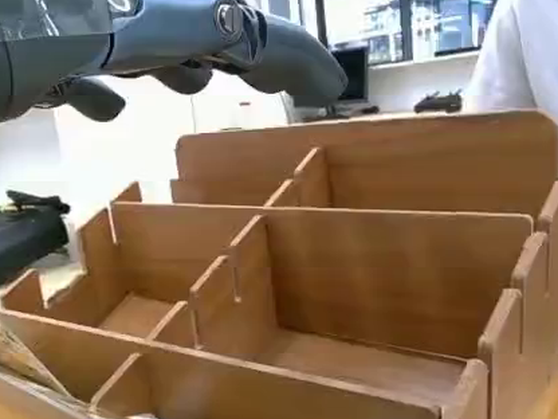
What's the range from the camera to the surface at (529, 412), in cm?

17.7

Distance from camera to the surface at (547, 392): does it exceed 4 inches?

Yes.

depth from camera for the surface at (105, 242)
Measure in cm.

29.5

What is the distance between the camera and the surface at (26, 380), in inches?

7.6

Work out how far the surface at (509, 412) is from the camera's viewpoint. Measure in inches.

6.4

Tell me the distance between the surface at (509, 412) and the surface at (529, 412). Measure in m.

0.020

